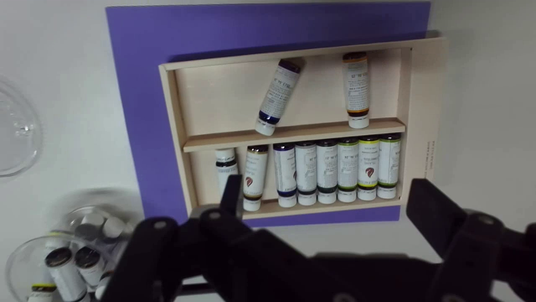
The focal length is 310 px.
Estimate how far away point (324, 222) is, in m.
0.407
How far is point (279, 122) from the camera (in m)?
0.353
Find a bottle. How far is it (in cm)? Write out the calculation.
Pixel: (287, 70)
Edge pixels: (262, 133), (291, 62)
Size in the image = sqrt((291 - 262)**2 + (133 - 62)**2) = 77 px
True size ~ 8.0 cm
Depth = focal length * true size / size in the image = 310 * 8.0 / 77 = 32.2 cm
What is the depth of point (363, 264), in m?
0.094
